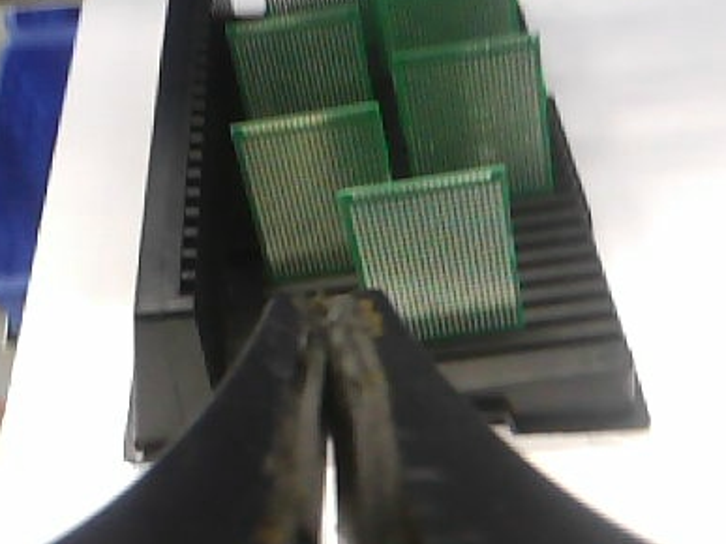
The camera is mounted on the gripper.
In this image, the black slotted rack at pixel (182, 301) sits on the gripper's left.
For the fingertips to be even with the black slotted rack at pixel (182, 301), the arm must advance 6 inches.
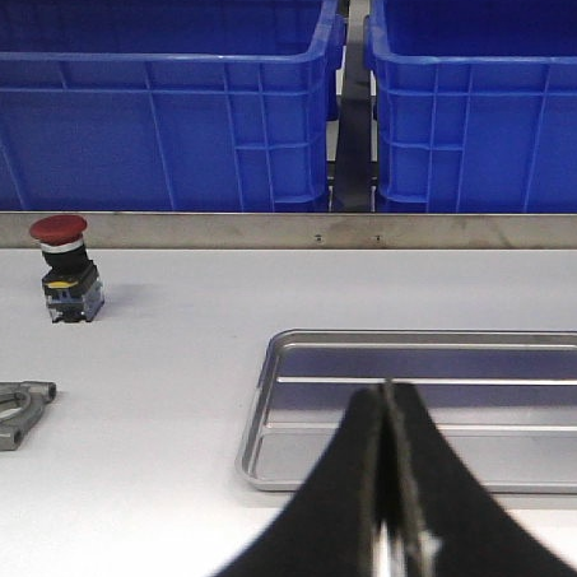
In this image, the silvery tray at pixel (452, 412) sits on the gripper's right.
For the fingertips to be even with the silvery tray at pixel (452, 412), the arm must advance 9 inches.
